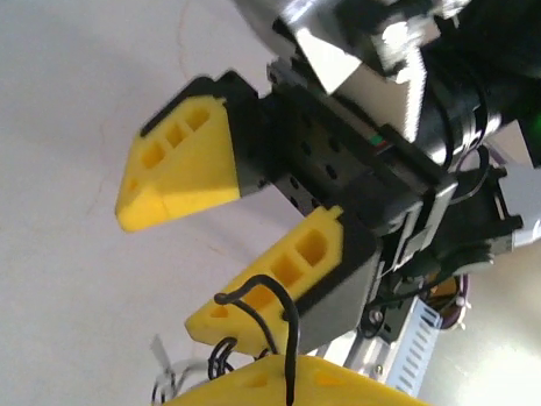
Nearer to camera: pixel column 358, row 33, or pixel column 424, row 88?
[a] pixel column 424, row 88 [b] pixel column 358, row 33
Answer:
[b] pixel column 358, row 33
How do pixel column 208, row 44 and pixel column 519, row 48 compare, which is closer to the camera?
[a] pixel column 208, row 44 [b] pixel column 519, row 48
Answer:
[b] pixel column 519, row 48
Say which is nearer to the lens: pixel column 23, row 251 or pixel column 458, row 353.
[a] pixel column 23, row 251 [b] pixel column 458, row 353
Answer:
[a] pixel column 23, row 251
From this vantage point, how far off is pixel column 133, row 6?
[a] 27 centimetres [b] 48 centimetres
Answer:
[b] 48 centimetres
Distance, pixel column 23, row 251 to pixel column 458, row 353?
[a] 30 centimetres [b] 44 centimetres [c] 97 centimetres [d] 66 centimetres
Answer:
[b] 44 centimetres
